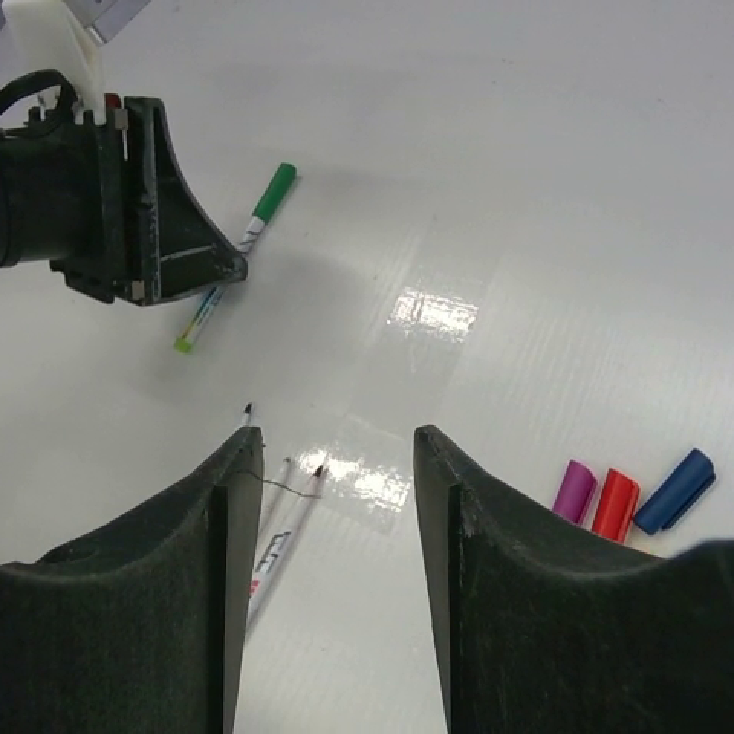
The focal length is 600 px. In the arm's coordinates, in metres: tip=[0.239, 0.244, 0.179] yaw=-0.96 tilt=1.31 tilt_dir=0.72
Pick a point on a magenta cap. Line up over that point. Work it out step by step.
Magenta cap: at (578, 485)
Spot straight below the gripper: (466, 529)
Gap right in the picture: about 0.053 m
Gap up in the picture: about 0.015 m
Picture right, in the arm's axes = (cos(yaw), sin(yaw)) = (cos(-0.96), sin(-0.96)) = (0.574, -0.819)
Picture up, in the arm's axes = (-sin(yaw), cos(yaw)) = (0.819, 0.574)
Move = gap right * picture right + gap up * picture up = 0.053 * (0.574, -0.819) + 0.015 * (0.819, 0.574) = (0.043, -0.035) m
Goal = tip + move = (0.239, 0.244) + (0.043, -0.035) = (0.282, 0.209) m
Distance to move = sqrt(0.043^2 + (-0.035)^2) = 0.055 m
Lined up to begin with (within 0.02 m)? 0.055 >= 0.02, so no
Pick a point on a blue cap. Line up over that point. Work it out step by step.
Blue cap: at (693, 474)
Spot straight below the gripper: (466, 529)
Gap right in the picture: about 0.101 m
Gap up in the picture: about 0.016 m
Picture right, in the arm's axes = (cos(yaw), sin(yaw)) = (cos(-0.96), sin(-0.96)) = (0.574, -0.819)
Picture up, in the arm's axes = (-sin(yaw), cos(yaw)) = (0.819, 0.574)
Move = gap right * picture right + gap up * picture up = 0.101 * (0.574, -0.819) + 0.016 * (0.819, 0.574) = (0.071, -0.074) m
Goal = tip + move = (0.239, 0.244) + (0.071, -0.074) = (0.310, 0.170) m
Distance to move = sqrt(0.071^2 + (-0.074)^2) = 0.103 m
Lined up to begin with (within 0.02 m)? 0.103 >= 0.02, so no
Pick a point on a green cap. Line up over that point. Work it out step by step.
Green cap: at (286, 175)
Spot straight below the gripper: (466, 529)
Gap right in the picture: about -0.097 m
Gap up in the picture: about 0.230 m
Picture right, in the arm's axes = (cos(yaw), sin(yaw)) = (cos(-0.96), sin(-0.96)) = (0.574, -0.819)
Picture up, in the arm's axes = (-sin(yaw), cos(yaw)) = (0.819, 0.574)
Move = gap right * picture right + gap up * picture up = -0.097 * (0.574, -0.819) + 0.230 * (0.819, 0.574) = (0.133, 0.211) m
Goal = tip + move = (0.239, 0.244) + (0.133, 0.211) = (0.372, 0.455) m
Distance to move = sqrt(0.133^2 + 0.211^2) = 0.249 m
Lined up to begin with (within 0.02 m)? 0.249 >= 0.02, so no
